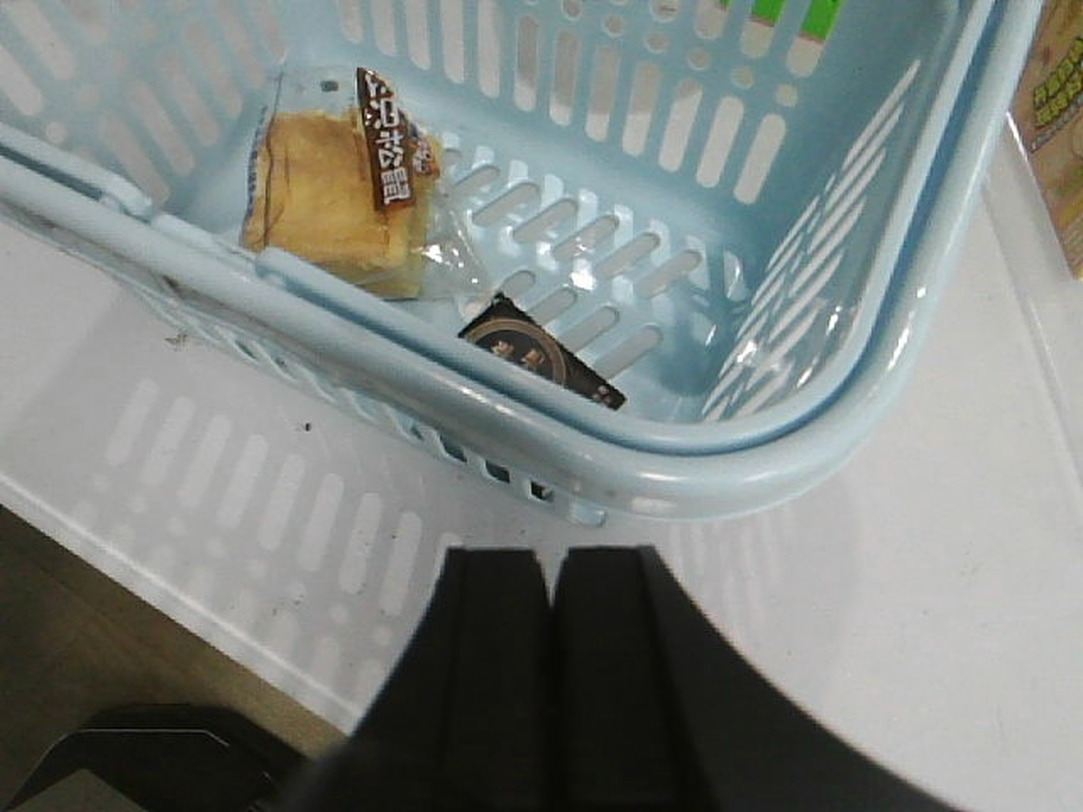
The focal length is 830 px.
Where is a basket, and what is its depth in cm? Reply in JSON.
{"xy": [720, 190], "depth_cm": 38.9}
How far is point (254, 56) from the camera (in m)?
0.401
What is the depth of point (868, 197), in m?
0.231
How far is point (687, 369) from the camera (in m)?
0.380
